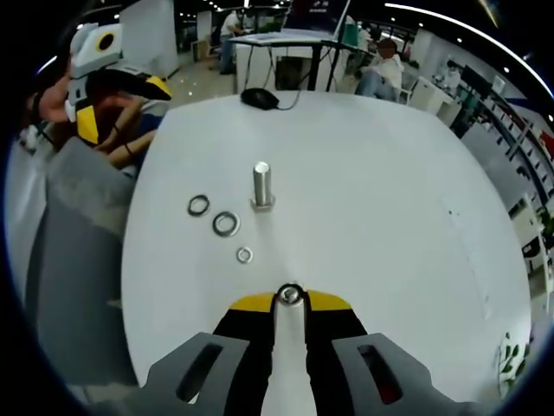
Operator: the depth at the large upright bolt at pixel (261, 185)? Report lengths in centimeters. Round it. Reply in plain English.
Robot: From the viewpoint of this photo, the large upright bolt at pixel (261, 185) is 21 cm away.
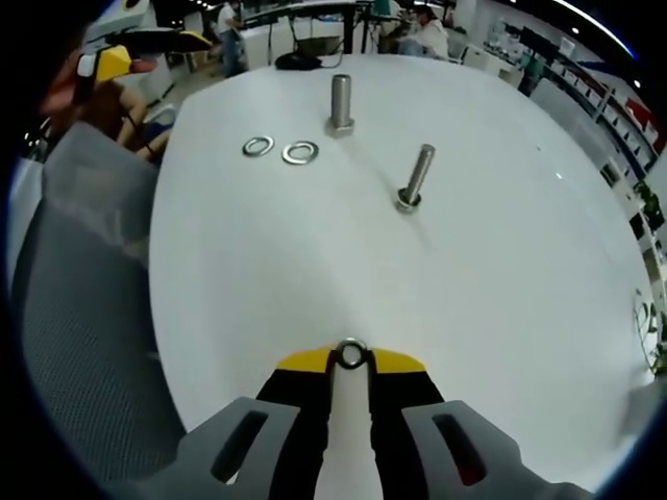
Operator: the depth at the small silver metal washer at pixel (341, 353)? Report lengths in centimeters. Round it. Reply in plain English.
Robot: From the viewpoint of this photo, the small silver metal washer at pixel (341, 353) is 12 cm away.
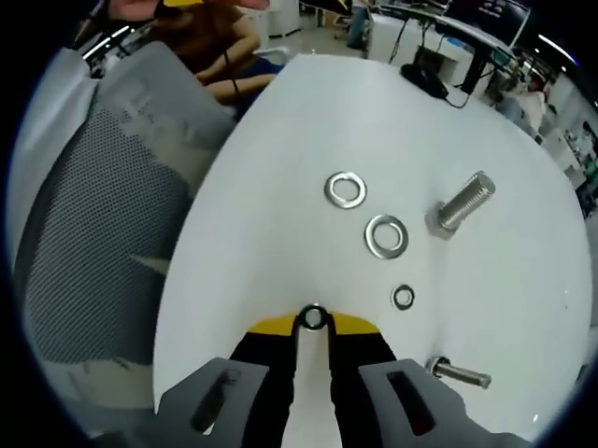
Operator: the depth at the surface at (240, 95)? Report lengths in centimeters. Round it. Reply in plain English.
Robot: From the viewpoint of this photo, the surface at (240, 95) is 44 cm away.
